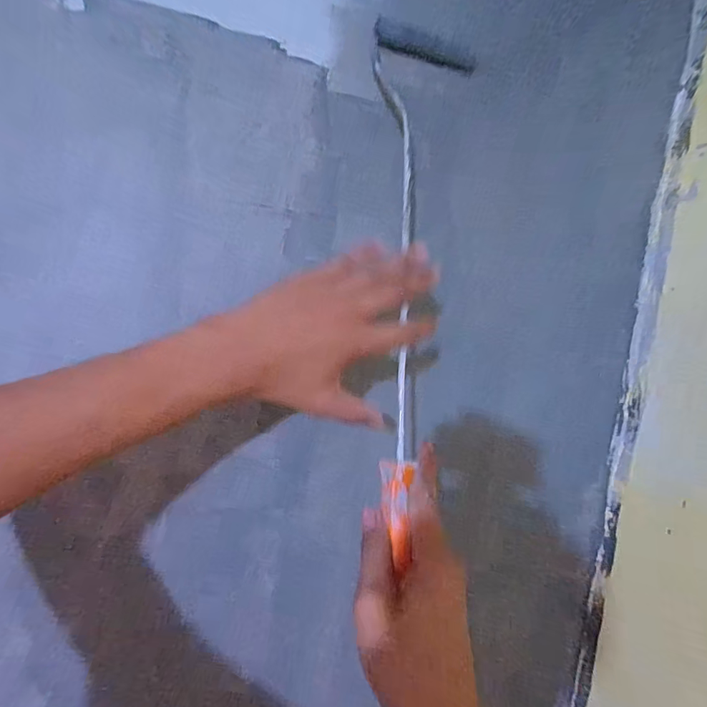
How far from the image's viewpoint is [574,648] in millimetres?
585

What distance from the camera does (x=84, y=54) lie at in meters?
0.350

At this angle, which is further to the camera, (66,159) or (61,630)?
(61,630)

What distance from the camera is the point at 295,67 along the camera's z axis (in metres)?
0.402

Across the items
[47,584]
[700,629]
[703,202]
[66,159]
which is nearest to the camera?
[66,159]

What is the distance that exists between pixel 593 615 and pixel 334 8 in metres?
0.827

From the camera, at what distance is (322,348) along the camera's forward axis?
1.003ft

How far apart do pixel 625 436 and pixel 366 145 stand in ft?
1.675

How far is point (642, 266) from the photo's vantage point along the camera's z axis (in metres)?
0.546

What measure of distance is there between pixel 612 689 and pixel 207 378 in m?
0.699

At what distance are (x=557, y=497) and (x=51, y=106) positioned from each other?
28.92 inches

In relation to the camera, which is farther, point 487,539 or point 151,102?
point 487,539

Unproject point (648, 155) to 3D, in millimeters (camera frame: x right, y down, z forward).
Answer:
(374, -251, 517)

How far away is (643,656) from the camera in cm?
51.7

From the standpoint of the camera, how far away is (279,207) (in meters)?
0.408

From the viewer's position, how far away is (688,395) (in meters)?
0.504

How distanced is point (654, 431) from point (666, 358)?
10.0cm

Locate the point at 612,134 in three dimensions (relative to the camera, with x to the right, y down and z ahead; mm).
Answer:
(323, -273, 508)

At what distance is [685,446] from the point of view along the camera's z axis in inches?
19.35

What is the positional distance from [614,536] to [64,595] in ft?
2.246

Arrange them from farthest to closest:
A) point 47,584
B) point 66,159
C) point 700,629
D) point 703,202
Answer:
point 703,202, point 700,629, point 47,584, point 66,159

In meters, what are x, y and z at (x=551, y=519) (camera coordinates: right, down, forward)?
(0.285, 0.240, 0.579)
